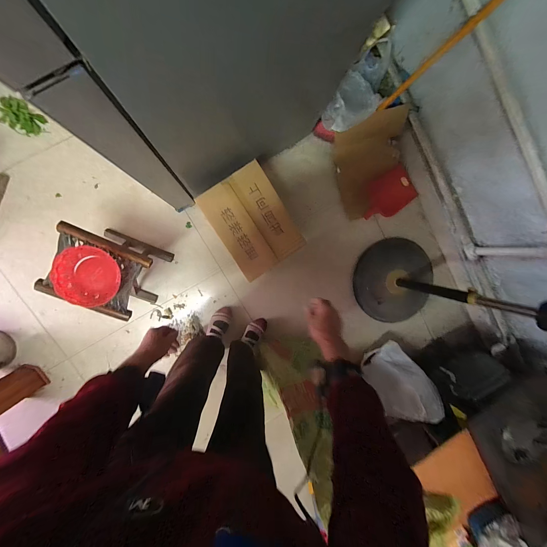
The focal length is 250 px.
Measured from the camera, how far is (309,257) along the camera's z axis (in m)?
1.447

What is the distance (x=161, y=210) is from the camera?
1.158m

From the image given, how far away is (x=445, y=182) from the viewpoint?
1.121 metres

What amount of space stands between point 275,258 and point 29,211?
1154mm

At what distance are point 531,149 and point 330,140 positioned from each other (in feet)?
2.334

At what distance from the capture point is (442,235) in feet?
4.173

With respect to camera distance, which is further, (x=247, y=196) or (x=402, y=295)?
(x=402, y=295)

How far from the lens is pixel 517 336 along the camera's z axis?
46.78 inches

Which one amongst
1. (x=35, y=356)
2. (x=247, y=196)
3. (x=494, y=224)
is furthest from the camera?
(x=35, y=356)

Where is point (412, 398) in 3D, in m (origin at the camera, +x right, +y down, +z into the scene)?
(0.563, 0.506, 1.000)

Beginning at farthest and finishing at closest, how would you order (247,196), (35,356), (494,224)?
1. (35,356)
2. (494,224)
3. (247,196)

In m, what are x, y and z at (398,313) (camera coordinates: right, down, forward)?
(0.663, 0.212, 1.314)

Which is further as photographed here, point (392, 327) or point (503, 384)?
point (392, 327)

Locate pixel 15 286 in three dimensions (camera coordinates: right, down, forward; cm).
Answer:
(-118.1, 6.0, 112.8)

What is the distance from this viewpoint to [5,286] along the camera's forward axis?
117.9 cm

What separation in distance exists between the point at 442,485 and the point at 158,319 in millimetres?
1388

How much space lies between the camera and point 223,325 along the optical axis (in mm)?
1193

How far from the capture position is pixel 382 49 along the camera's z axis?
3.223 ft

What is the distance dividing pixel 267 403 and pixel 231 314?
0.437 m

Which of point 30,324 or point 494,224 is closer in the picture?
point 494,224

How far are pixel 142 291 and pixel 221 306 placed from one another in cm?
37.7

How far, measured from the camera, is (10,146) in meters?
1.112

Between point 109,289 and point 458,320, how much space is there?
168.1 cm
